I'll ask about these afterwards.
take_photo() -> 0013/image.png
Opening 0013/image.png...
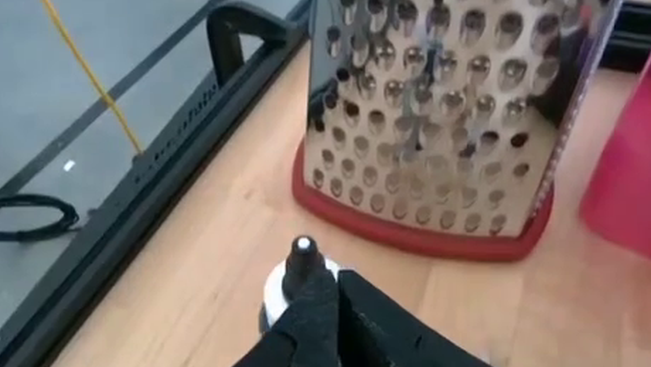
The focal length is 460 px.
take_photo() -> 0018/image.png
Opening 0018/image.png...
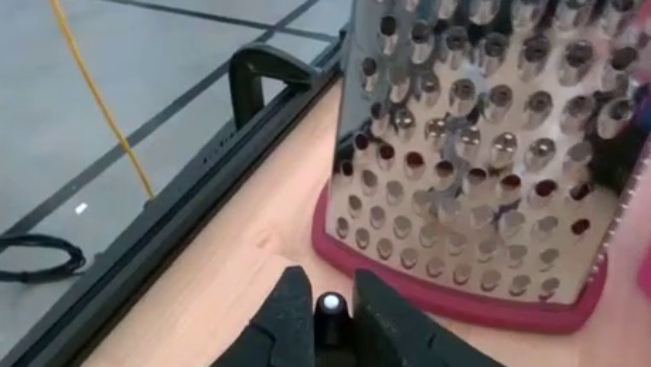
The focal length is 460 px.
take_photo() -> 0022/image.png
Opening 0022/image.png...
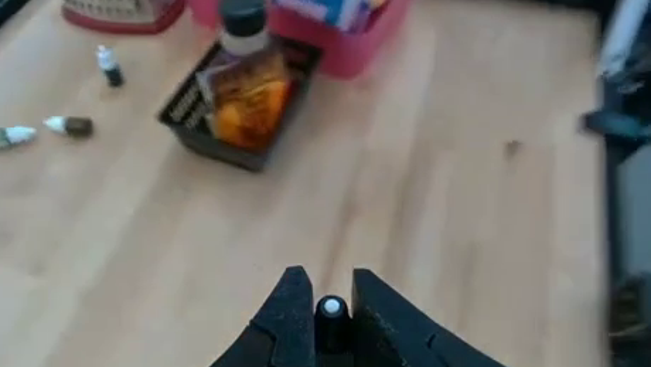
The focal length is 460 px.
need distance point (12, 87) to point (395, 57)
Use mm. 447mm
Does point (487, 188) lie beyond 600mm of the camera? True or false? False
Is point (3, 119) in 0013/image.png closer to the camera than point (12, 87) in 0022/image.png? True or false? False
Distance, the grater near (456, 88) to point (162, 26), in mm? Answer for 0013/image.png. 2094mm
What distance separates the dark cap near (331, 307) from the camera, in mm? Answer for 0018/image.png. 87mm
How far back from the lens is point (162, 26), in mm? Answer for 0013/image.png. 2022mm
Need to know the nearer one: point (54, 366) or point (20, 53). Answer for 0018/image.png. Point (54, 366)
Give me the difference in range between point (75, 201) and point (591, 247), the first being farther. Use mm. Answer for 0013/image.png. 1089mm
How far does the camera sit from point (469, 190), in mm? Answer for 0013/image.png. 233mm
